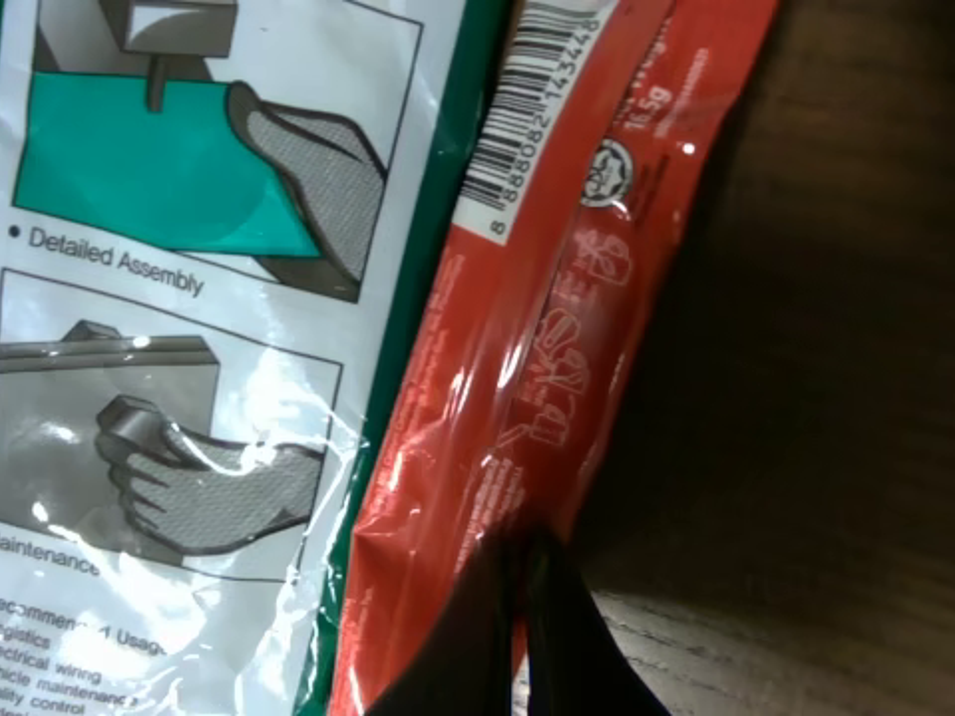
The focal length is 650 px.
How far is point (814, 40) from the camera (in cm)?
8.0
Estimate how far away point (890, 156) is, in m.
0.080
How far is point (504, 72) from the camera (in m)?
0.087
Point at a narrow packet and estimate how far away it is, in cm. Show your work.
Location: (564, 241)
Opposite edges: (428, 309), (623, 385)
Apparent size = √((623 − 428)² + (385 − 309)²) = 209 px
Real size ≈ 2.8 cm
Depth = focal length × real size / apparent size = 650 × 2.8 / 209 = 8.7 cm
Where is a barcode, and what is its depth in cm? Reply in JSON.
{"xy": [554, 36], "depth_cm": 8.4}
